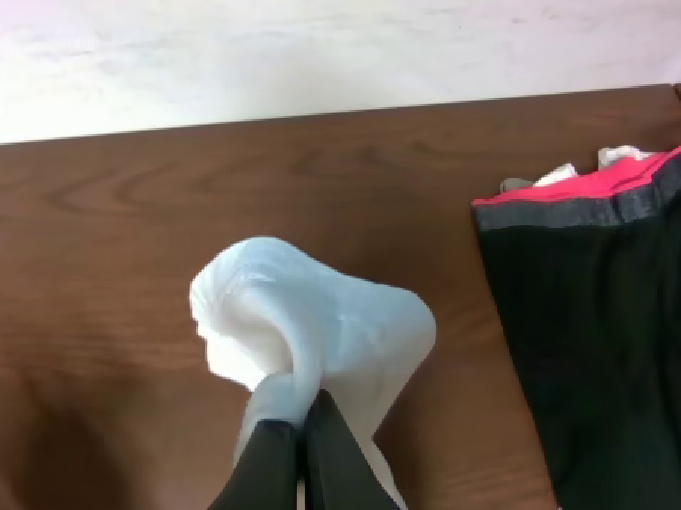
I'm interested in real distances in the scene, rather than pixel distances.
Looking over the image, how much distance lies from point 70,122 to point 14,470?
0.444m

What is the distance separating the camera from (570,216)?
1.979ft

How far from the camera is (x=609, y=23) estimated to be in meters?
0.631

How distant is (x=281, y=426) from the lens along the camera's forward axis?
3.03 inches

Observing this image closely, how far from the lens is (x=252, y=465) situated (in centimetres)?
6.5

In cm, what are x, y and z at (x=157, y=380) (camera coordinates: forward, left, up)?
(52.1, 20.0, -13.8)

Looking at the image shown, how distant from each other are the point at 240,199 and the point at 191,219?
6.9 centimetres

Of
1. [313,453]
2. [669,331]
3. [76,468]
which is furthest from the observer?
[669,331]

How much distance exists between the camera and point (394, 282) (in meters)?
0.587

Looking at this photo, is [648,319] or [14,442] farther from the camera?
[648,319]

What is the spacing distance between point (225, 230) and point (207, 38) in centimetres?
22.9

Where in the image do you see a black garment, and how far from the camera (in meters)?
(618, 314), 0.552 meters

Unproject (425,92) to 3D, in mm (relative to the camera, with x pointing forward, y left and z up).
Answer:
(697, -117, 227)

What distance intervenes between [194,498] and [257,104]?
0.492 m

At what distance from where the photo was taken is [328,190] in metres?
0.644

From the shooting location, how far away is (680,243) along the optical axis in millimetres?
583

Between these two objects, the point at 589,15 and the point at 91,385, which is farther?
the point at 589,15

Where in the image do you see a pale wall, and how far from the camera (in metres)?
[197,44], 0.565 metres

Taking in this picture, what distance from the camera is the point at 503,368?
54.7 centimetres
